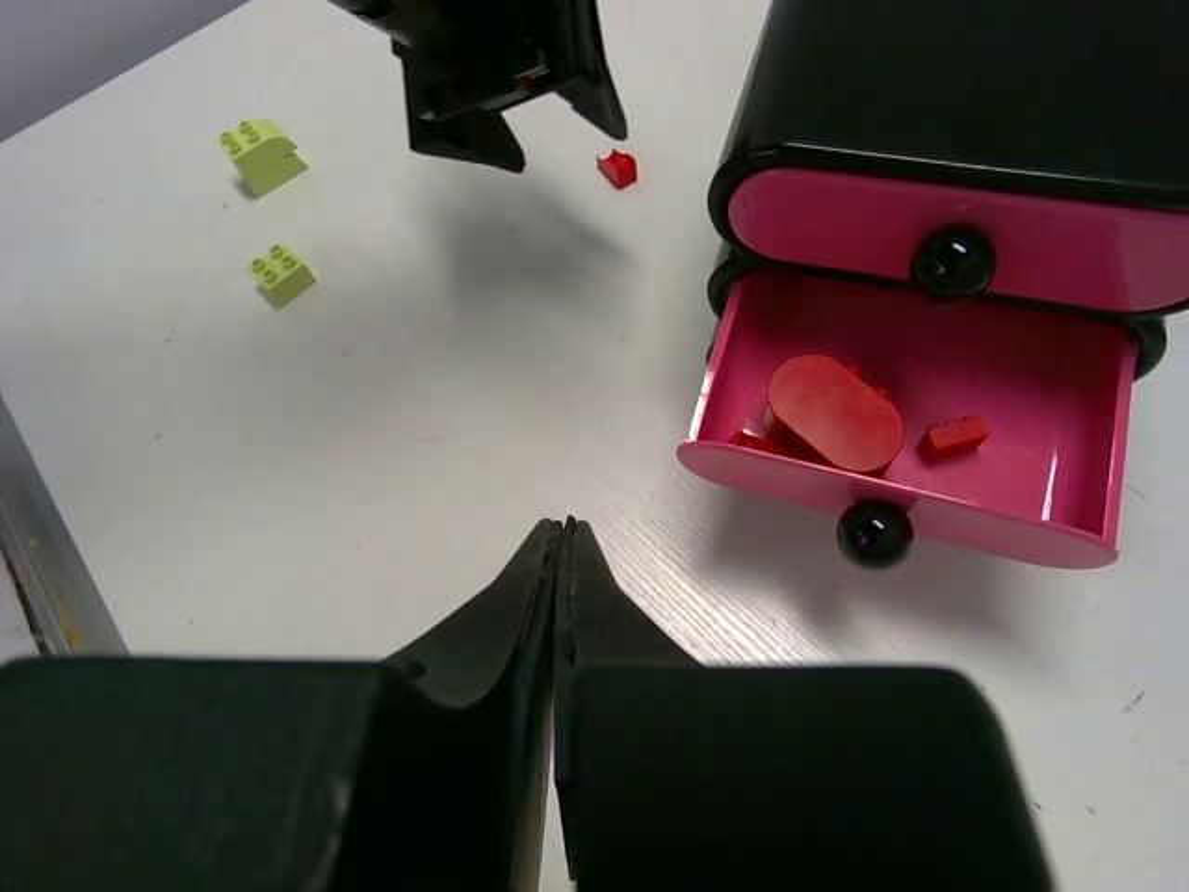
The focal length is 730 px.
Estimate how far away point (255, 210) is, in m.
0.571
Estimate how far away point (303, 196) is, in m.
0.572
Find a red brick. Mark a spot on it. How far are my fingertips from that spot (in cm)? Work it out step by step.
Where the fingertips would meet: pixel (564, 538), depth ≈ 14.9 cm
Red brick: pixel (952, 437), depth ≈ 32.0 cm
Ahead = object depth − fingertip depth = 32.0 − 14.9 = 17.1 cm
Right of the fingertips ≈ 16.4 cm
Down from the fingertips ≈ -2.5 cm
Total distance = √(ahead² + right² + down²) = √(17.1² + 16.4² + (-2.5)²) = 23.8 cm
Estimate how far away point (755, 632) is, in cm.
37.2
